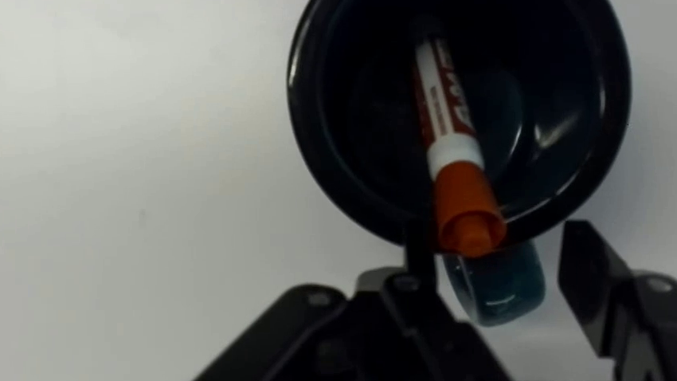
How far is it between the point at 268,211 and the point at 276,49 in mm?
72

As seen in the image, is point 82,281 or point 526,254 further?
point 82,281

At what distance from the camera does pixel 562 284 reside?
0.162 metres

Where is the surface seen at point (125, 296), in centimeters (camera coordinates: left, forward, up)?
(9.4, 27.0, -4.7)

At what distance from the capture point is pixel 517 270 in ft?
0.586

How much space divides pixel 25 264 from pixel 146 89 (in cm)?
9.4

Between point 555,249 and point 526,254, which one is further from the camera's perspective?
point 555,249

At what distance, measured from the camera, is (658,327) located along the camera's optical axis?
0.098 meters

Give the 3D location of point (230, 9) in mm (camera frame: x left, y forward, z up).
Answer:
(47, 264, 80)

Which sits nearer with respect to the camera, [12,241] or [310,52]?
[310,52]

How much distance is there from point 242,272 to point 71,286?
0.076 m

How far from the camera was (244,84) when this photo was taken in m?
0.265

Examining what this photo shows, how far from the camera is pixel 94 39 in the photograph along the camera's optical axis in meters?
0.267

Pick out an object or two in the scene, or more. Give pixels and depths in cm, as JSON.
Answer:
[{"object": "orange-capped marker", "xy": [450, 133], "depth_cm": 17.6}, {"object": "cap", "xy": [467, 205], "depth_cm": 15.1}]

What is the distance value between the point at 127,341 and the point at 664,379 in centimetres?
23.7

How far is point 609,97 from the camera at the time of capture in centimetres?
16.9

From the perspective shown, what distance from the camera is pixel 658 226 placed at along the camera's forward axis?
25.7 centimetres

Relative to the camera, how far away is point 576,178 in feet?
0.557
